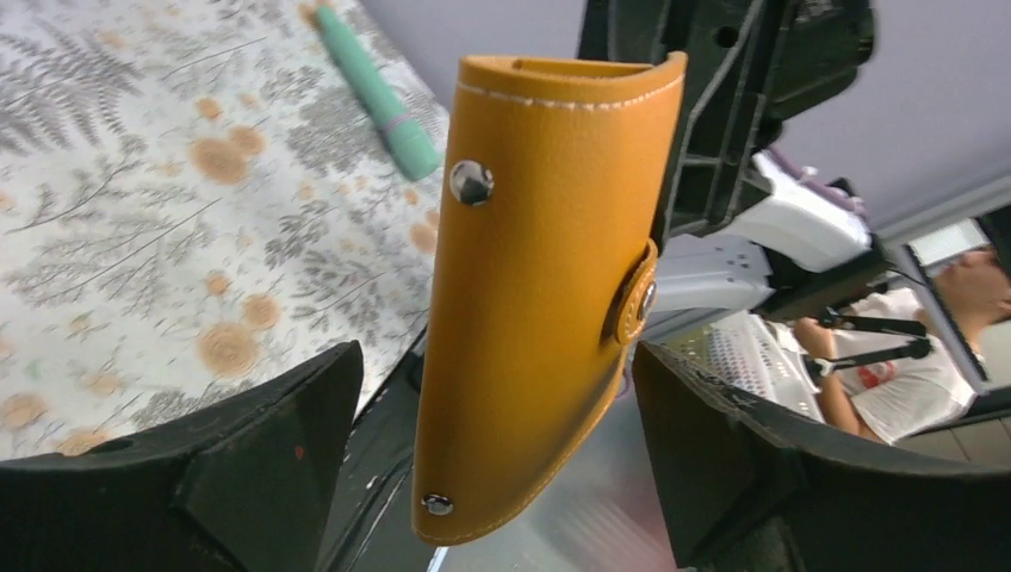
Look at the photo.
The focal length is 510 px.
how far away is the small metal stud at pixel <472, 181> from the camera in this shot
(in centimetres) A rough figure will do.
8 centimetres.

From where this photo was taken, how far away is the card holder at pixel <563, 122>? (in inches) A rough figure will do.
3 inches.

